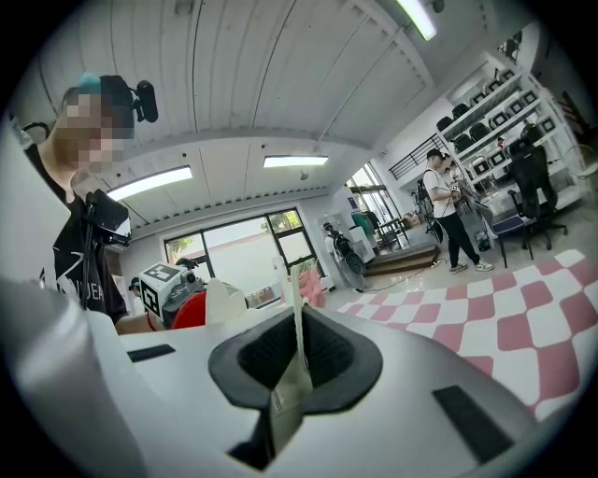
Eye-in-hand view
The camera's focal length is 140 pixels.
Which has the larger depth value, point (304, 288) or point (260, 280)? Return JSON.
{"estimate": "point (260, 280)"}
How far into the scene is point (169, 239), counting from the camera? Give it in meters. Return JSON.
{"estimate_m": 2.71}
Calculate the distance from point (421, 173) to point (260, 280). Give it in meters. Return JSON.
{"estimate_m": 8.94}
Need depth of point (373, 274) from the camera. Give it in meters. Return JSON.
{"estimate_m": 3.29}
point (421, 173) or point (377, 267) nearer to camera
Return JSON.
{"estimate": "point (377, 267)"}
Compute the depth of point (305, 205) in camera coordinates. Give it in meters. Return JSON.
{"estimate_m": 4.12}
